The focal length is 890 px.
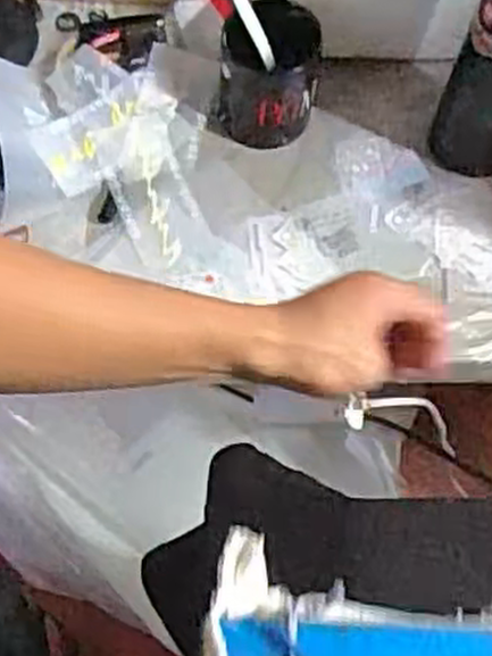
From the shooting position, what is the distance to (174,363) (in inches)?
19.77

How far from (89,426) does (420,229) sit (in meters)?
0.41

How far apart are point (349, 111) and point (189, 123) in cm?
16.0

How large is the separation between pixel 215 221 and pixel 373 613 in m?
0.44

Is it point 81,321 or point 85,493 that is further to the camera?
point 85,493

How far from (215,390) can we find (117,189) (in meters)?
0.29

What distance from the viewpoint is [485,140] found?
82.5 centimetres

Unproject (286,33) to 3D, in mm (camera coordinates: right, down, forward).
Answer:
(33, -249, 765)

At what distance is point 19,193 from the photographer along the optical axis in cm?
73.8

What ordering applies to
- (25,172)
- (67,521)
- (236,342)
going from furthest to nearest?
(67,521)
(25,172)
(236,342)

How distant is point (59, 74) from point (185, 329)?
0.40 m

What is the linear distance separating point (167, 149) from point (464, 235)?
0.26m

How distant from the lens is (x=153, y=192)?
76.5 cm

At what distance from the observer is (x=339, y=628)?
379mm

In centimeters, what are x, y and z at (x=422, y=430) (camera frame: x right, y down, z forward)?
(20.0, 11.8, 104.9)

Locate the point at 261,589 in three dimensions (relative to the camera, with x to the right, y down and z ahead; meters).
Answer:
(0.006, 0.112, 0.382)

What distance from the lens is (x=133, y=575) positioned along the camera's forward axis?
0.88m

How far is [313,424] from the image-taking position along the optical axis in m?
0.96

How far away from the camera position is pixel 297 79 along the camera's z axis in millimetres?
737

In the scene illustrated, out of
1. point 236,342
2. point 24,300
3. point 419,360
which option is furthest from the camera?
point 419,360

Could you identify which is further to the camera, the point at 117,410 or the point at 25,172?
the point at 117,410

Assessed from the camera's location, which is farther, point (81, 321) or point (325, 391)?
point (325, 391)

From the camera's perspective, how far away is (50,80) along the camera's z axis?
79.7 cm
